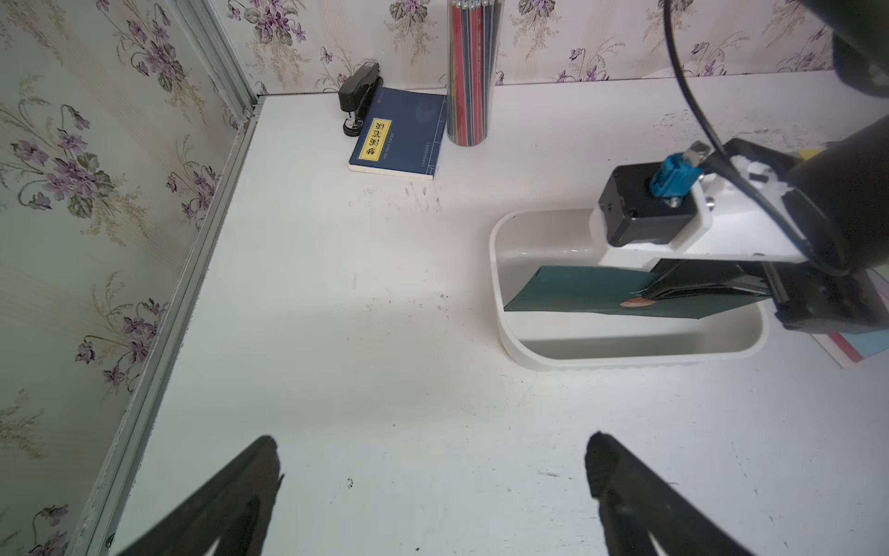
Q1. Would rotating the camera to the left push the dark green sealed envelope at pixel (578, 293) further from the centre of view?
A1. yes

Q2. The white storage box at pixel (625, 359) should sit in the middle of the final image. Adding canvas is not allowed, only trimming: which side, left or right?
A2. left

